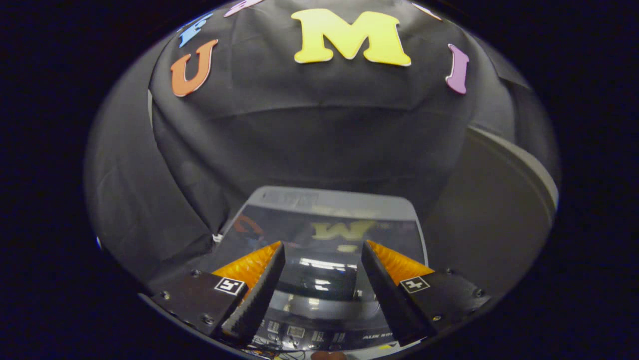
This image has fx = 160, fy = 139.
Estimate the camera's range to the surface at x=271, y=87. Depth: 21.1 cm.
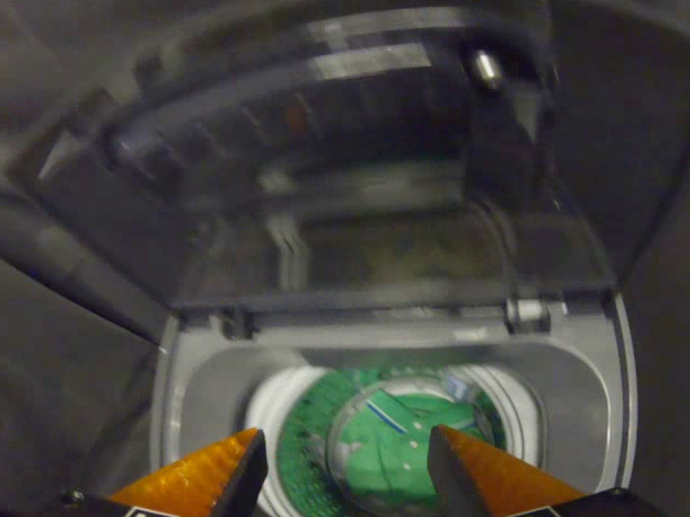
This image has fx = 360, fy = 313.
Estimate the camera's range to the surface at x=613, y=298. Depth: 18.8 cm.
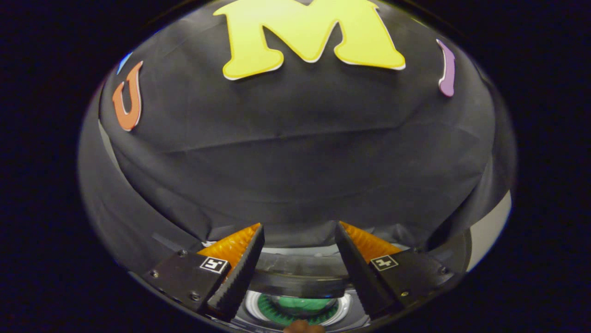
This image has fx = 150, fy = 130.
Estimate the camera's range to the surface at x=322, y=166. Depth: 33.4 cm.
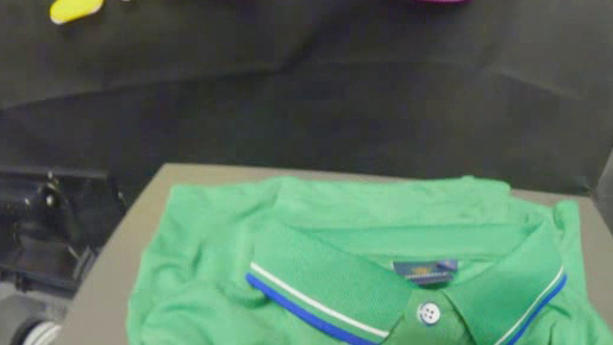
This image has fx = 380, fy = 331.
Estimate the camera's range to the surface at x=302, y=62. Depth: 56.2 cm.
